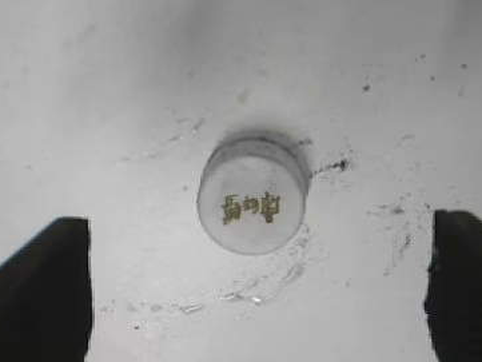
fingertip-to-cap at (254, 198) distance: 5 centimetres.
